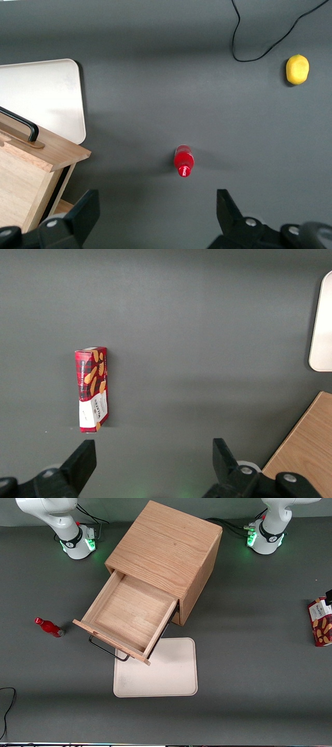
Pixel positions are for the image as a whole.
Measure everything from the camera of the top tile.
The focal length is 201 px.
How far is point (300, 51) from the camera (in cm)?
58.4
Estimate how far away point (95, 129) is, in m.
0.632
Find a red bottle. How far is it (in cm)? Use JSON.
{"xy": [183, 160], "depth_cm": 47.7}
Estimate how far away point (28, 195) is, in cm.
43.6
